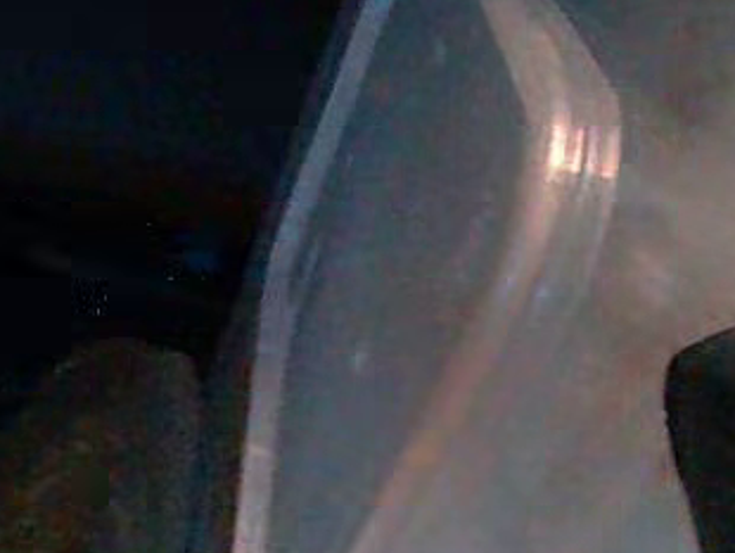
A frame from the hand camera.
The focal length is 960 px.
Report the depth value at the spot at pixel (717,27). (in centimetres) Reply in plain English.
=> It's 15.6 cm away.
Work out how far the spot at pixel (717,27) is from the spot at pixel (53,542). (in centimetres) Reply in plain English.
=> Roughly 13.3 cm in a straight line.
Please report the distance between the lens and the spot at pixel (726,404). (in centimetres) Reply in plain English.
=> Roughly 8.6 cm.
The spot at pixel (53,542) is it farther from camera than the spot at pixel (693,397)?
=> no
